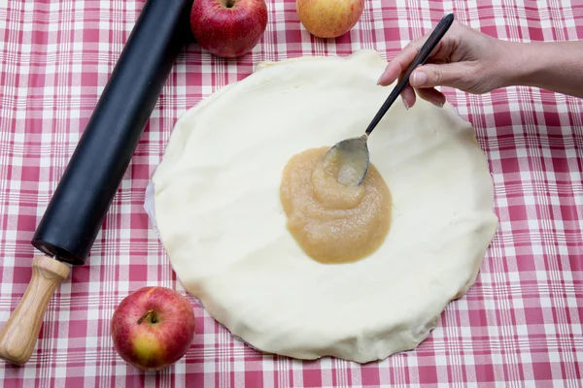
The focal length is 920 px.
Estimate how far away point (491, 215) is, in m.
0.826
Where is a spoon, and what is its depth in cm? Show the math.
Position in the image: (359, 147)
Edge pixels: (337, 178), (452, 14)
Size in pixels = sqrt((452 - 337)^2 + (178 - 14)^2) = 200 px
Real size: about 17.7 cm
Distance = focal length * real size / size in pixels = 920 * 17.7 / 200 = 81.4 cm
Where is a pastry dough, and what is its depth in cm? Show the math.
Position in the image: (252, 216)
Edge pixels: (155, 176), (485, 248)
Size in pixels = sqrt((485 - 155)^2 + (248 - 176)^2) = 338 px
Real size: about 29.8 cm
Distance = focal length * real size / size in pixels = 920 * 29.8 / 338 = 81.1 cm
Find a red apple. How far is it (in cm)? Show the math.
Position in the image: (153, 328)
Edge pixels: (120, 356), (186, 298)
Size in pixels = sqrt((186 - 120)^2 + (356 - 298)^2) = 88 px
Real size: about 7.1 cm
Distance = focal length * real size / size in pixels = 920 * 7.1 / 88 = 74.2 cm
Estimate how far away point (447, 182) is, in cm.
82.9
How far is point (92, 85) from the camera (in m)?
0.859
